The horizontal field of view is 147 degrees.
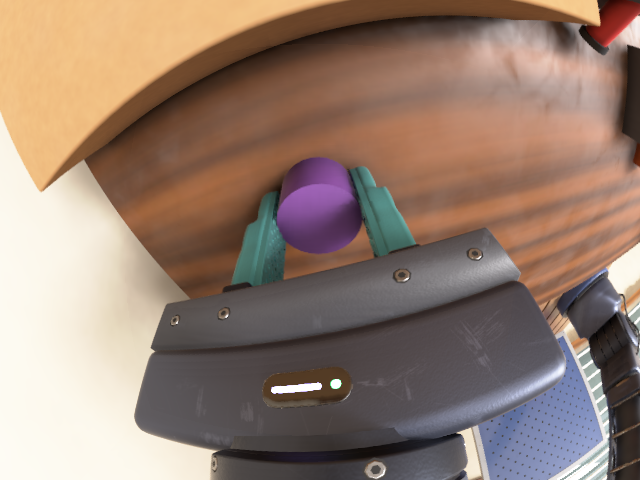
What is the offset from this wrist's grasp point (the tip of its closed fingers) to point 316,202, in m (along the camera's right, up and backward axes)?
(0.000, -0.011, 0.032)

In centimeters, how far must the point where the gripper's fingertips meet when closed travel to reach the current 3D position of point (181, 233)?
10.8

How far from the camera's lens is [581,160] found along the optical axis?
5.20 inches

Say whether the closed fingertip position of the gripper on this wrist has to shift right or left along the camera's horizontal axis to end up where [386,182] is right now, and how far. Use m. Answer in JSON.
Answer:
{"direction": "right", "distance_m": 0.044}

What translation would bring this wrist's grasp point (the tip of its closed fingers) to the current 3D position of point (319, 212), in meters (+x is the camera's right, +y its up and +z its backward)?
(0.001, -0.015, 0.028)

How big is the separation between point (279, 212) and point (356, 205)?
38 mm

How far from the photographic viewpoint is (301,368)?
48 millimetres

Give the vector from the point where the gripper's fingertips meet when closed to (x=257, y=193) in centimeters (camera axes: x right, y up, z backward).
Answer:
(-3.8, 0.1, -0.3)

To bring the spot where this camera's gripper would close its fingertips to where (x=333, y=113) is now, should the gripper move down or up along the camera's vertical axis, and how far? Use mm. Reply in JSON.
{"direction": "up", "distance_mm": 40}

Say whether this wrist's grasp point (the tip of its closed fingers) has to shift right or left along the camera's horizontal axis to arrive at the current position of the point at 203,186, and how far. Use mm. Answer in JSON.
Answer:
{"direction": "left", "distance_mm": 74}

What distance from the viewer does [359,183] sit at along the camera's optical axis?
0.408ft

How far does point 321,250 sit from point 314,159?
0.052 meters

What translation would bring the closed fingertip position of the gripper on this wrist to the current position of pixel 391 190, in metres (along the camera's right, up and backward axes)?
(0.048, 0.004, -0.006)

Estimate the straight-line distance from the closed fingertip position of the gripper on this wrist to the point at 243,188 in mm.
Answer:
47

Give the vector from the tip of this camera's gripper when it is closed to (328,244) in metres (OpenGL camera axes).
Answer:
(0.006, -0.031, 0.014)

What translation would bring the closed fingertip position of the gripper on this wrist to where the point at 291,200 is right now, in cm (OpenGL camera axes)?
(-1.2, -1.0, 3.2)

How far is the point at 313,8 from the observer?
46 mm

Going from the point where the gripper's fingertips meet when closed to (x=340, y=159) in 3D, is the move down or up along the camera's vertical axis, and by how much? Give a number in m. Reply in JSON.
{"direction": "up", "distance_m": 0.019}

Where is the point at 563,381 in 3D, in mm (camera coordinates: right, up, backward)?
(960, -558, -528)

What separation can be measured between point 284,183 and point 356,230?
0.048 meters
